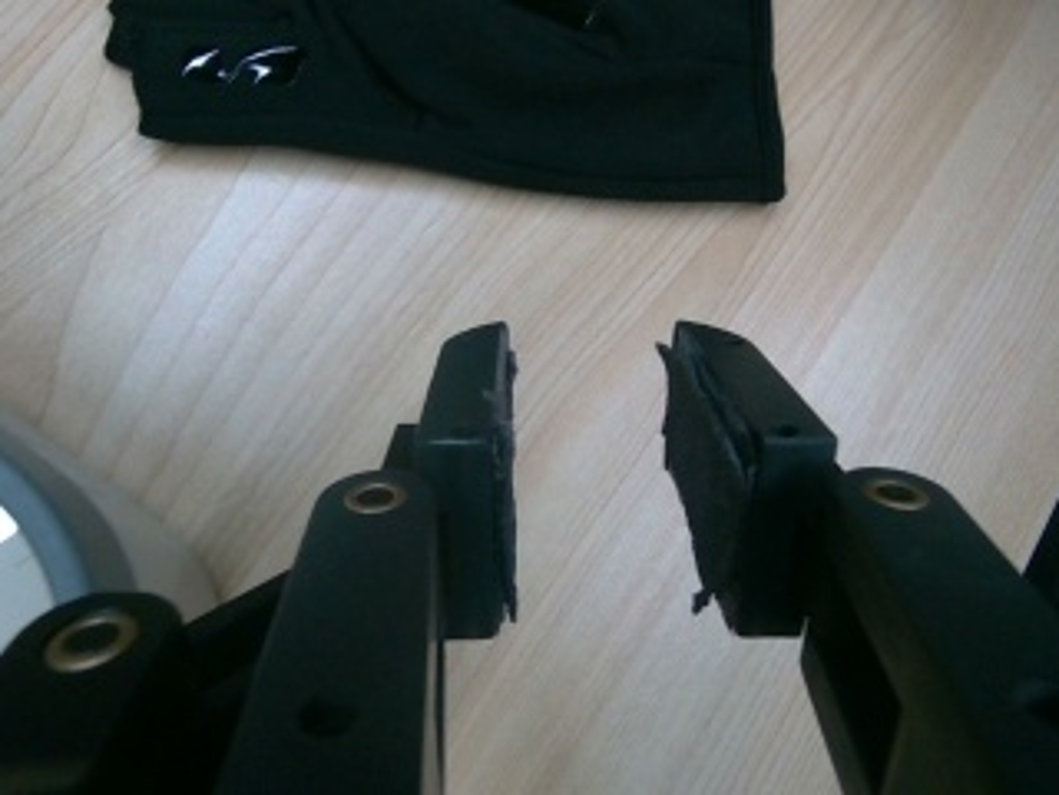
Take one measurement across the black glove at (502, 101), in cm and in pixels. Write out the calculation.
Real span ≈ 17.6 cm
Edges: (140, 101), (776, 101)
Span in pixels = 776 - 140 = 636 px
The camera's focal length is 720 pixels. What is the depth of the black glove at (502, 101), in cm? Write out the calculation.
Depth = focal length × real span / span in pixels = 720 × 17.6 / 636 = 19.9 cm
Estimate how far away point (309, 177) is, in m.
0.196
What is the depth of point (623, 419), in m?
0.195
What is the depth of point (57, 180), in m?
0.185
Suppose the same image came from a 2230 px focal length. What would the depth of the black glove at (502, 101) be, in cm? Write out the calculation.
Depth = focal length × real span / span in pixels = 2230 × 17.6 / 636 = 61.7 cm
